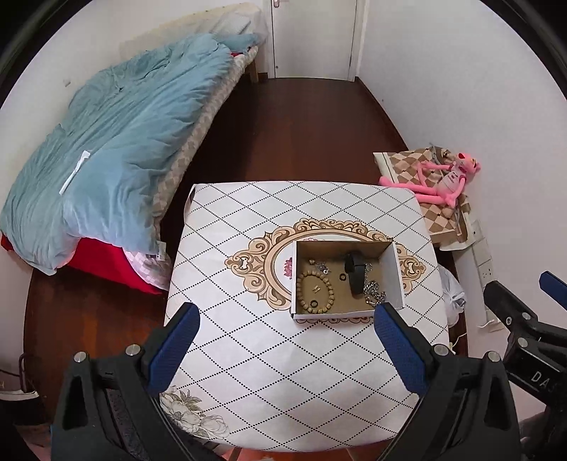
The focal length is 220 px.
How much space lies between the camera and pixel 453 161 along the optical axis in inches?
28.24

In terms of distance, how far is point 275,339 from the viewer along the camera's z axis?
0.351 m

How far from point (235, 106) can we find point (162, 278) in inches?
63.18

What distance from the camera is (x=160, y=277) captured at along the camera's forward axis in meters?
0.530

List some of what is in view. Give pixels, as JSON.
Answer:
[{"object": "black strap-like band", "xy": [356, 273]}, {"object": "tan wooden bead bracelet", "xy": [315, 292]}]

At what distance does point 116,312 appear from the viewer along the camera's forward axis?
794 mm

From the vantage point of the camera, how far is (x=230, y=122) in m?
1.424

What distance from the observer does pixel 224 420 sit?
27.6 cm

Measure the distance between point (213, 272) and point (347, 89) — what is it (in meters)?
2.213

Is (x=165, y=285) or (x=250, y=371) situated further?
(x=165, y=285)

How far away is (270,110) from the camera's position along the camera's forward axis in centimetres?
150.2

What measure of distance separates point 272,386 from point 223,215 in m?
0.365

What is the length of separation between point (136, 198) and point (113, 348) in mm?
846

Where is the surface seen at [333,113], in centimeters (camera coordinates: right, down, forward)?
(38.3, -101.1, 148.1)

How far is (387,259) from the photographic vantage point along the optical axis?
0.373 m

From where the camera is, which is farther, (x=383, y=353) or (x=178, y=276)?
(x=178, y=276)

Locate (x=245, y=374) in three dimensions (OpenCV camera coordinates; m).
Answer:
(-0.069, 0.229, 0.320)

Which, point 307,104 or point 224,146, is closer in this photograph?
point 224,146
